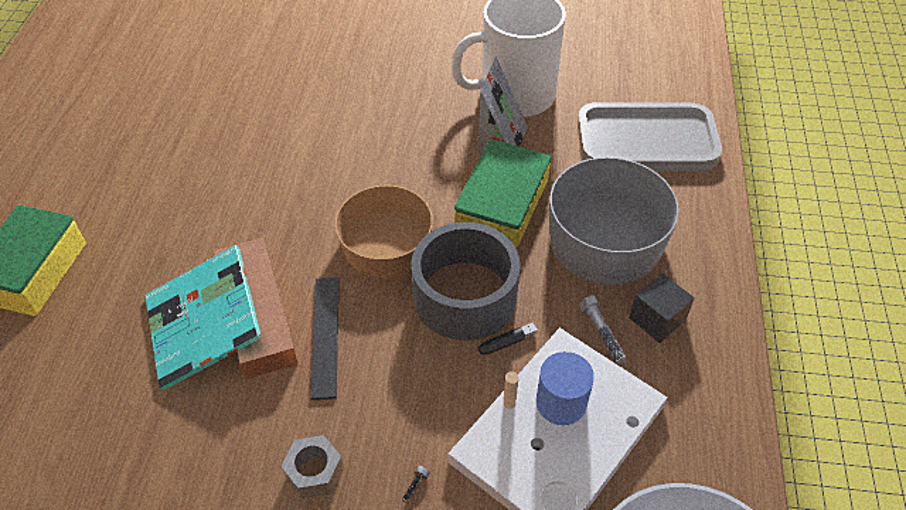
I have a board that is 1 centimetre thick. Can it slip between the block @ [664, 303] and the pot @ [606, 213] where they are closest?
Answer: yes
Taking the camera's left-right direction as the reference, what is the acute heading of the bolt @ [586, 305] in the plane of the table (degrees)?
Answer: 70
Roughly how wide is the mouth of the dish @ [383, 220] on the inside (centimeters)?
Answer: 8
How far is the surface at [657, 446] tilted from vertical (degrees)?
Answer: 90
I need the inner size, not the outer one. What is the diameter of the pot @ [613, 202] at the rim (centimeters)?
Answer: 11
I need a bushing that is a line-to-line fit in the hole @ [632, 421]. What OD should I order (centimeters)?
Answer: 1
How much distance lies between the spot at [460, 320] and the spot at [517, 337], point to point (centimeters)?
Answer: 5
